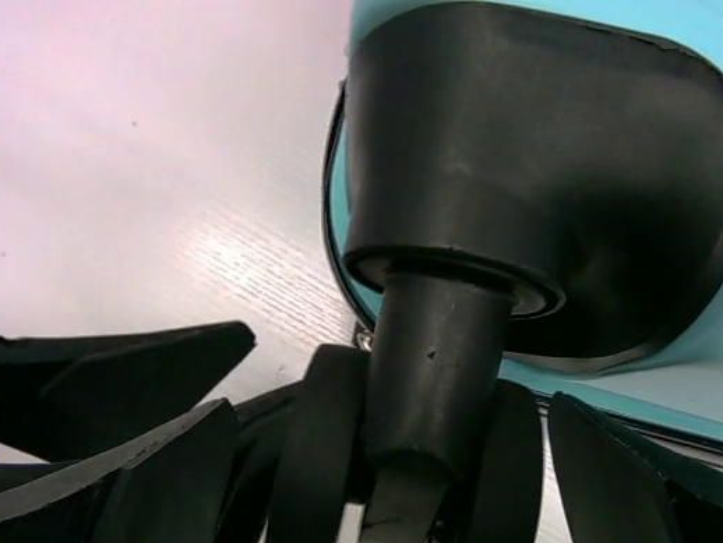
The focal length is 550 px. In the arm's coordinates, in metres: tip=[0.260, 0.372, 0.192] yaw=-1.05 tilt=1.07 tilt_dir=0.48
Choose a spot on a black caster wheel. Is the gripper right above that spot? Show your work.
Black caster wheel: at (310, 466)
Going straight down, the gripper lands at: (379, 431)
Error right in the image ≈ -0.018 m
Error up in the image ≈ -0.014 m
Image right, in the arm's axes = (cos(yaw), sin(yaw)) = (cos(-1.05), sin(-1.05)) = (0.498, -0.867)
Image up, in the arm's axes = (-sin(yaw), cos(yaw)) = (0.867, 0.498)
Move = error right * image right + error up * image up = -0.018 * (0.498, -0.867) + (-0.014) * (0.867, 0.498) = (-0.021, 0.009) m
Goal = tip + move = (0.260, 0.372) + (-0.021, 0.009) = (0.239, 0.381) m
Length of the move = sqrt((-0.021)^2 + 0.009^2) = 0.023 m
Lined up (within 0.02 m)? 0.023 >= 0.02, so no
